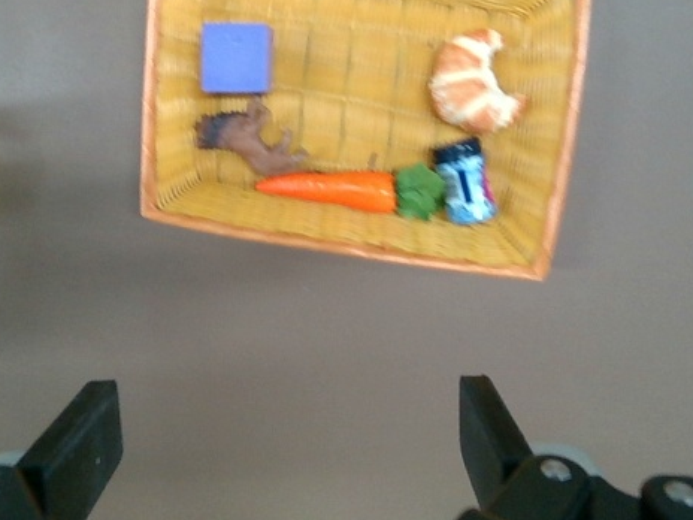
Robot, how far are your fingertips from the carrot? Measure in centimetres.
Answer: approx 41.2 centimetres
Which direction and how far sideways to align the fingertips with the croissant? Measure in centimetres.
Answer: Roughly 14.5 centimetres right for the croissant.
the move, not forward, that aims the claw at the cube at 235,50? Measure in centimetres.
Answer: That's 7.3 centimetres left and 13.1 centimetres up.
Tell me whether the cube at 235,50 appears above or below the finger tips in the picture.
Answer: In the picture, the cube at 235,50 is above the finger tips.
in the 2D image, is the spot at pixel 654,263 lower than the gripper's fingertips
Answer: No.
